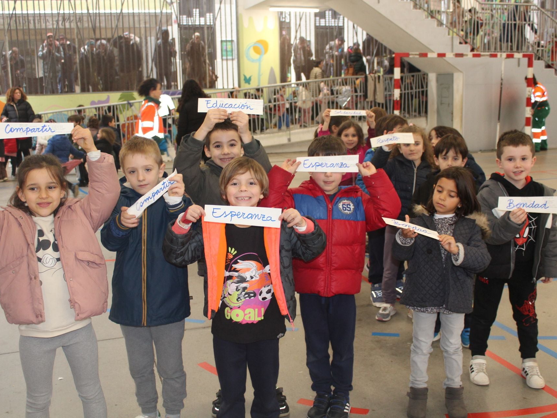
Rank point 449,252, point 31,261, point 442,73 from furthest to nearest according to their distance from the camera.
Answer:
point 442,73 → point 449,252 → point 31,261

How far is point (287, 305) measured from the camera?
2.73 metres

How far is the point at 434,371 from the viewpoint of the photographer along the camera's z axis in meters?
3.54

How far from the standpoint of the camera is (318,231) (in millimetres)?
2702

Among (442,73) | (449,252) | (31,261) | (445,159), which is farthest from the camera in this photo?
(442,73)

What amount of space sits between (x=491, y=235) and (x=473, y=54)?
9.52m

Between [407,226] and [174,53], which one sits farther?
[174,53]

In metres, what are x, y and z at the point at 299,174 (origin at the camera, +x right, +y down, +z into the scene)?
(0.44, -0.71, 11.56)

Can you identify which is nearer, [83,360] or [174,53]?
[83,360]

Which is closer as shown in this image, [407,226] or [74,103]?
[407,226]

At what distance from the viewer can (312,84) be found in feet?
46.8

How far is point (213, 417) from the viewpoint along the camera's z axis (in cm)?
311

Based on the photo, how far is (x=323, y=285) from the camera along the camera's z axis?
2.96 meters

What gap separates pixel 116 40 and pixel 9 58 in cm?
285

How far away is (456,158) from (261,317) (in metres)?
1.97

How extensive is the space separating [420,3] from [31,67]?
1034 cm

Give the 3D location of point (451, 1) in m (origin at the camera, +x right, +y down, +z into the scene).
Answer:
(4.18, -5.02, 13.46)

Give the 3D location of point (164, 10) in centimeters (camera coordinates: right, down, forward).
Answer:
(-322, -560, 1572)

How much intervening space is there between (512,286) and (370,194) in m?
1.16

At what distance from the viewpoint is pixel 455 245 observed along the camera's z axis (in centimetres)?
290

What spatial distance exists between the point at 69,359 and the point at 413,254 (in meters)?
1.87

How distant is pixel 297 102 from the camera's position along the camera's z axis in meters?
14.4

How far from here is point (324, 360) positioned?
306 centimetres
